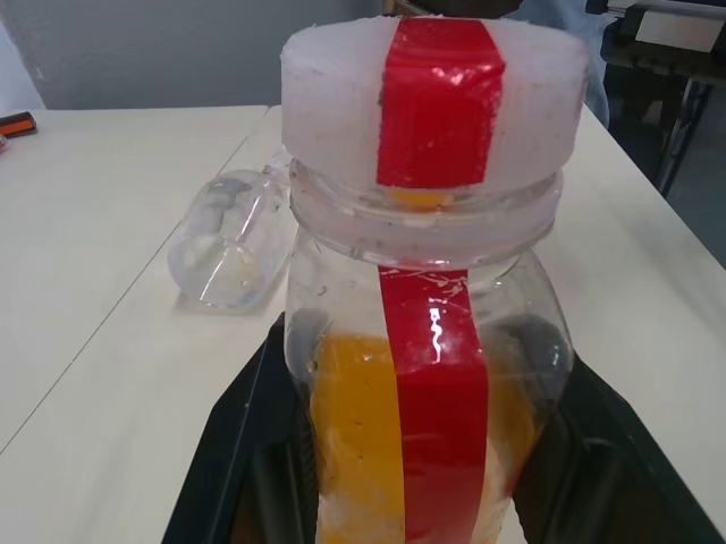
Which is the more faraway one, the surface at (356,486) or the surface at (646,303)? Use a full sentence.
Comparing how far the surface at (356,486) and the surface at (646,303) are from the camera, the farther is the surface at (646,303).
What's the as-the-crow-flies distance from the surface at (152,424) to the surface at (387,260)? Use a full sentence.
The segment joining the surface at (152,424) and the surface at (387,260) has a length of 20.2 centimetres.
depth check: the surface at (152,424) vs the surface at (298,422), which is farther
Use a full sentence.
Of the surface at (152,424) and the surface at (298,422), the one farther from the camera is the surface at (152,424).
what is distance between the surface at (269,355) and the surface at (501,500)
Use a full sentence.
As the crow flies, the surface at (269,355) to the surface at (501,500) is 4.3 centimetres.
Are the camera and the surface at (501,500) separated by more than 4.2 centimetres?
Yep
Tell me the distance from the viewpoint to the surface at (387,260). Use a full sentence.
The camera sees the surface at (387,260) at a depth of 6.0 centimetres.
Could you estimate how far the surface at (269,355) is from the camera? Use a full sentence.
Measured from the camera, the surface at (269,355) is 7.1 centimetres away.
